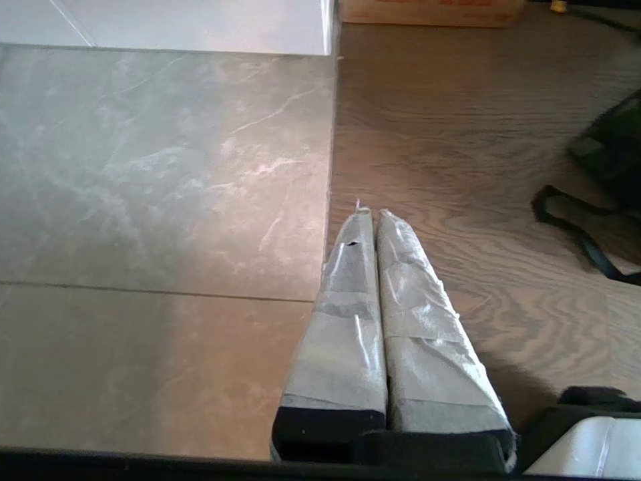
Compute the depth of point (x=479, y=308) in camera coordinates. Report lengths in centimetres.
67
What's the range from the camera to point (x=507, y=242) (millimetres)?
686
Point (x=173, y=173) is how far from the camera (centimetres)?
74
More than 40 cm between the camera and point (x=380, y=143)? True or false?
true
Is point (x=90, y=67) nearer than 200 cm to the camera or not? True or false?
true
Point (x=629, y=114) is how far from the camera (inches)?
23
